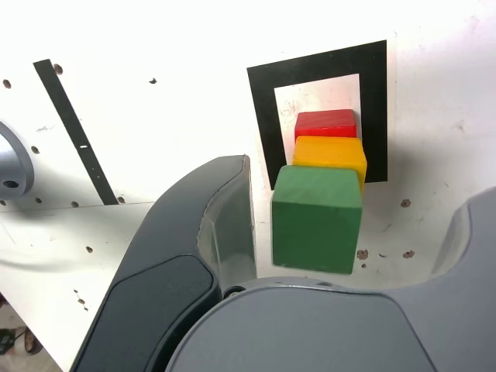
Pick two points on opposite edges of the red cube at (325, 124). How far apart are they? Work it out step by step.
Actual span ≈ 3.9 cm
Edges: (295, 125), (356, 123)
Span in pixels = √((356 - 295)² + (125 - 123)²) = 61 px
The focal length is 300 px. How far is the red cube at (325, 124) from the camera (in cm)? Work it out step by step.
Depth = focal length × actual span / span in pixels = 300 × 3.9 / 61 = 19.2 cm
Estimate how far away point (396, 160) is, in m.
0.237
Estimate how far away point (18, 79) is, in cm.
27.8
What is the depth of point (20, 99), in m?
0.289
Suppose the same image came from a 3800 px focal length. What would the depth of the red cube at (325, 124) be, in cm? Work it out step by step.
Depth = focal length × actual span / span in pixels = 3800 × 3.9 / 61 = 243.0 cm
